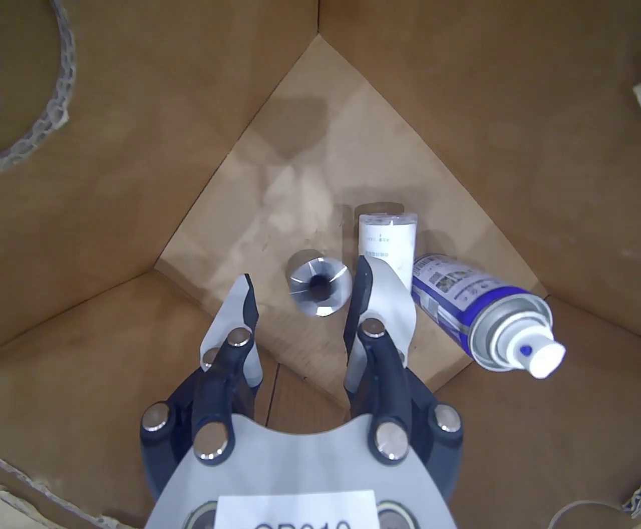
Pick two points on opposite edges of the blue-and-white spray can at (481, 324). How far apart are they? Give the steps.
Physical span ≈ 4.6 cm
Opposite edges: (468, 355), (501, 281)
Span in the image = √((501 - 468)² + (355 - 281)²) = 81 px
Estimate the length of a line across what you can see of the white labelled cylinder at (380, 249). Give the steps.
Physical span ≈ 3.9 cm
Opposite edges: (358, 248), (414, 251)
Span in the image = √((414 - 358)² + (251 - 248)²) = 56 px
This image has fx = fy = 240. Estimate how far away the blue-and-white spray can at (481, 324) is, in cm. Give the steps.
Distance = focal length · physical span / span in the image = 240 · 4.6 / 81 = 13.6 cm
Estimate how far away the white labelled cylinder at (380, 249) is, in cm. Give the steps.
Distance = focal length · physical span / span in the image = 240 · 3.9 / 56 = 16.7 cm
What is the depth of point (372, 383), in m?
0.075
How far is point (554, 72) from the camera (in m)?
0.070
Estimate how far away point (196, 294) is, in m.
0.212
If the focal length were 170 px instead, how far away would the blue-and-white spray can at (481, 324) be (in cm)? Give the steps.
Distance = focal length · physical span / span in the image = 170 · 4.6 / 81 = 9.7 cm
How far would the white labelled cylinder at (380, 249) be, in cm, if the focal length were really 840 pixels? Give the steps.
Distance = focal length · physical span / span in the image = 840 · 3.9 / 56 = 58.5 cm
